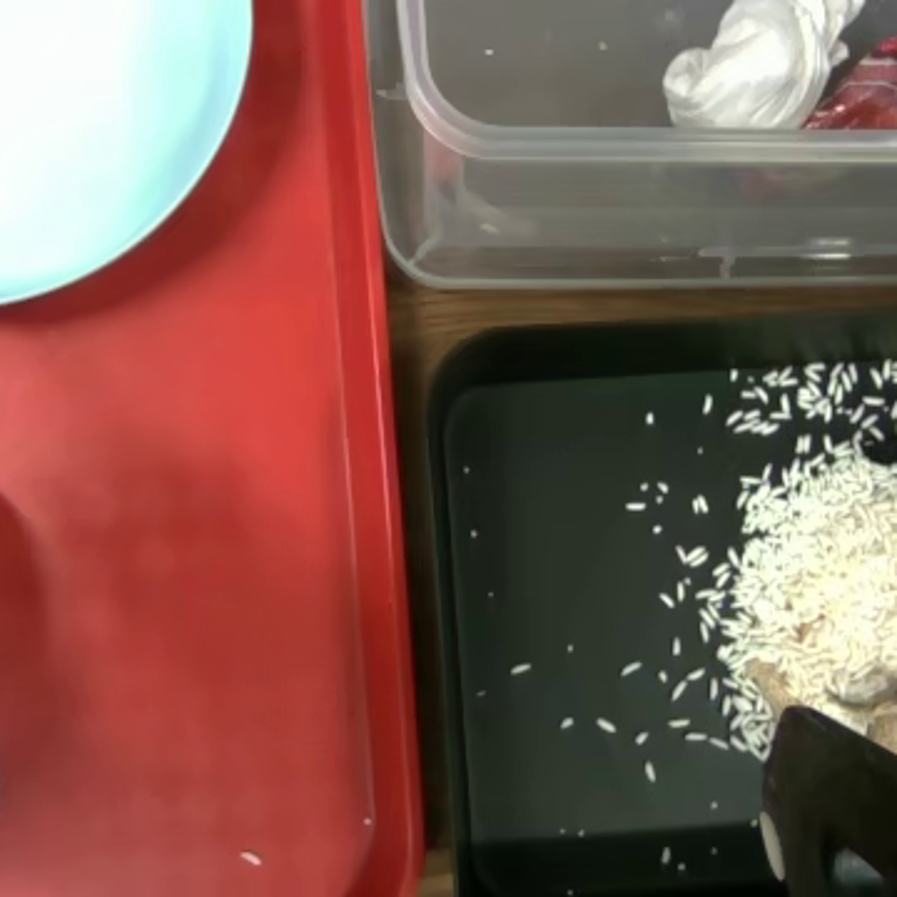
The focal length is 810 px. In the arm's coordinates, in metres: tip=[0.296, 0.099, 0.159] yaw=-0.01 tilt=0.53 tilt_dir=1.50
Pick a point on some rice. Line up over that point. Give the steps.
Rice: pixel (860, 586)
Where the gripper would land: (363, 607)
Error right in the image ≈ 0.159 m
Error up in the image ≈ 0.007 m
Image right, in the arm's axes = (cos(yaw), sin(yaw)) = (cos(-0.01), sin(-0.01)) = (1.000, -0.010)
Image up, in the arm's axes = (-sin(yaw), cos(yaw)) = (0.010, 1.000)
Move = error right × image right + error up × image up = 0.159 × (1.000, -0.010) + 0.007 × (0.010, 1.000) = (0.159, 0.005) m
Target = tip + move = (0.296, 0.099) + (0.159, 0.005) = (0.455, 0.104) m
Length of the move = √(0.159² + 0.005²) = 0.159 m
Lined up before moving (within 0.02 m)? 0.159 ≥ 0.02, so no
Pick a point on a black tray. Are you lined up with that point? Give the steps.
Black tray: pixel (586, 502)
Where the gripper would land: (363, 607)
Error right in the image ≈ 0.073 m
Error up in the image ≈ 0.034 m
Image right, in the arm's axes = (cos(yaw), sin(yaw)) = (cos(-0.01), sin(-0.01)) = (1.000, -0.010)
Image up, in the arm's axes = (-sin(yaw), cos(yaw)) = (0.010, 1.000)
Move = error right × image right + error up × image up = 0.073 × (1.000, -0.010) + 0.034 × (0.010, 1.000) = (0.073, 0.033) m
Target = tip + move = (0.296, 0.099) + (0.073, 0.033) = (0.369, 0.132) m
Length of the move = √(0.073² + 0.033²) = 0.080 m
Lined up (within 0.02 m)? 0.080 ≥ 0.02, so no
